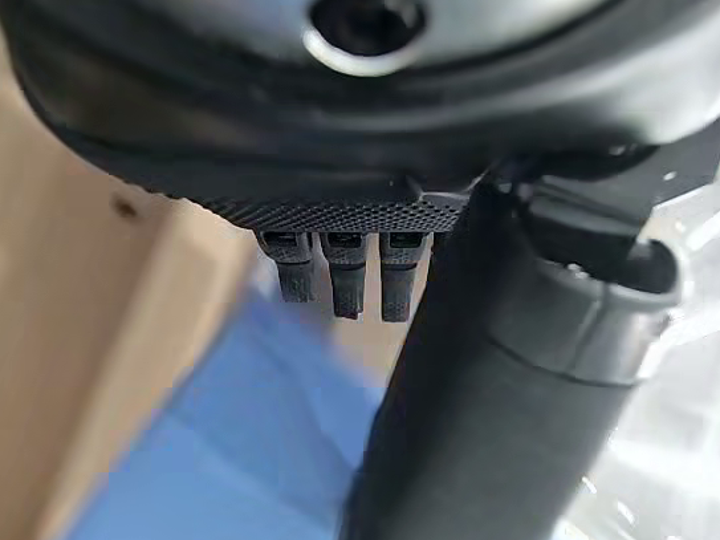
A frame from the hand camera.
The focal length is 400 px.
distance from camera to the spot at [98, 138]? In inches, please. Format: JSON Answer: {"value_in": 2.2}
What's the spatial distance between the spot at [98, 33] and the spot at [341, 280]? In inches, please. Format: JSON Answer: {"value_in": 5.0}
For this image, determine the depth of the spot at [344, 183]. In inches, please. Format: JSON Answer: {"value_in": 2.5}
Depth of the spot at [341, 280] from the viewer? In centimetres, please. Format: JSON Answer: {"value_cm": 16.8}
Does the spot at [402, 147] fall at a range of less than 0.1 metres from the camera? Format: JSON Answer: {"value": true}
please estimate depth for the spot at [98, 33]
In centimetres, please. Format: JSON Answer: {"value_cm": 4.6}
